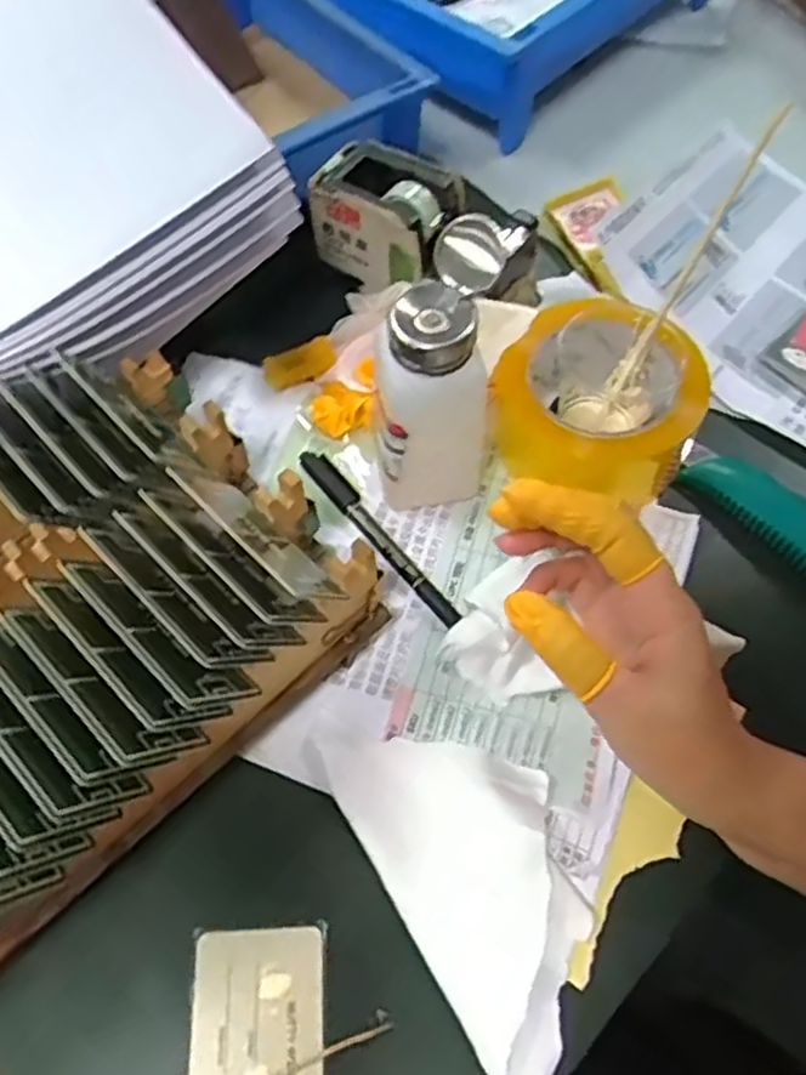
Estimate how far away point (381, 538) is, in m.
0.449
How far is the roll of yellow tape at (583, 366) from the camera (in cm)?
45.3
